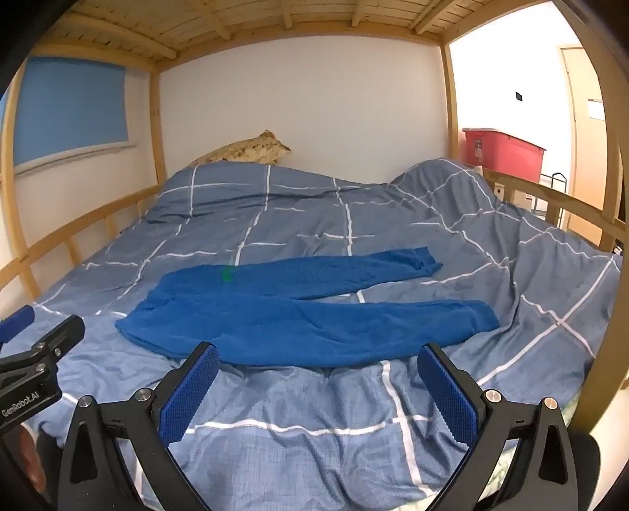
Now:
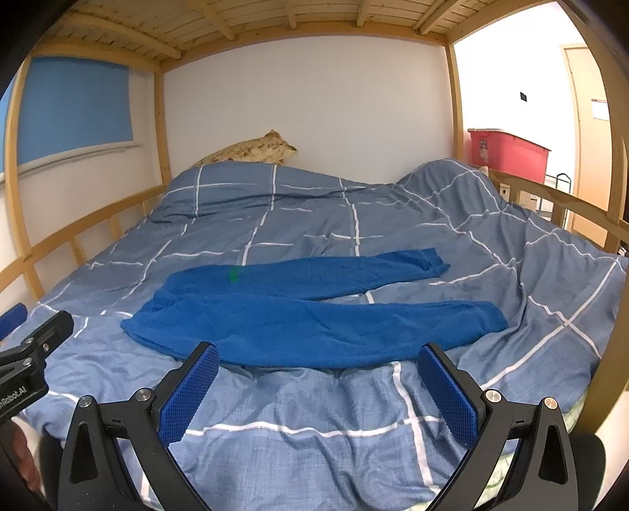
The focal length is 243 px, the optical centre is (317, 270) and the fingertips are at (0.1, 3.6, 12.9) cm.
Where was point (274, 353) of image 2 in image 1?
[265, 352]
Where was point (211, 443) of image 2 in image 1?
[202, 440]
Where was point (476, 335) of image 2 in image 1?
[466, 334]
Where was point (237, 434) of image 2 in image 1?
[227, 431]
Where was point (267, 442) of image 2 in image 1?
[256, 439]
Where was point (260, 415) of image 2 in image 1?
[249, 413]
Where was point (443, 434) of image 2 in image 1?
[431, 433]
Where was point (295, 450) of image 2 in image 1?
[283, 448]
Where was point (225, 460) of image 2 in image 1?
[215, 457]
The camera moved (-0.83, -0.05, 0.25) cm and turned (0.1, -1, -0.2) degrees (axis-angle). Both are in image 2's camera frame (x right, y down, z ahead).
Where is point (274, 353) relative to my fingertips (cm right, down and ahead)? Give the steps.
Match in image 1: (265, 352)
Lens distortion: small
Without the rotation = (265, 352) rotated by (-0.1, 1, 0.2) degrees = (269, 352)
Shift in x = 269 - 274 = -5 px, too small to triangulate
Depth ≈ 30.4 cm
Right of the camera ≈ -5.8 cm
Down from the camera ≈ 11.0 cm
Offset = (right, down, depth) - fingertips = (-5.8, 11.0, 30.4) - (0.1, 3.6, 12.9) = (-5.9, 7.4, 17.5) cm
Would closing now pinch that exact spot? no
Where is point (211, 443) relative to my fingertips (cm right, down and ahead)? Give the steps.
Match in image 1: (202, 440)
Lens distortion: too large to triangulate
Depth ≈ 17.9 cm
Right of the camera ≈ -10.6 cm
Down from the camera ≈ 17.2 cm
Offset = (right, down, depth) - fingertips = (-10.6, 17.2, 17.9) - (0.1, 3.6, 12.9) = (-10.7, 13.6, 5.0) cm
Would closing now pinch that exact spot? no
